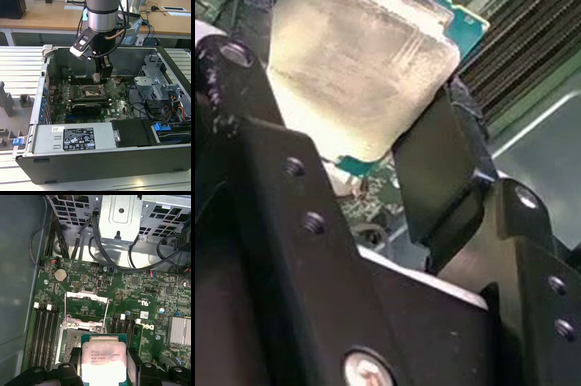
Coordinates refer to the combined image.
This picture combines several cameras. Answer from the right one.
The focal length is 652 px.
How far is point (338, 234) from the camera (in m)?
0.08
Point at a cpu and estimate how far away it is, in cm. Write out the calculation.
Pixel: (359, 59)
Edge pixels: (272, 11), (429, 103)
Size in the image = √((429 − 272)² + (103 − 11)²) = 182 px
Real size ≈ 4.2 cm
Depth = focal length × real size ÷ size in the image = 652 × 4.2 ÷ 182 = 15.0 cm
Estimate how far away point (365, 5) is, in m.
0.14
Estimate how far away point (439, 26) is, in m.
0.14
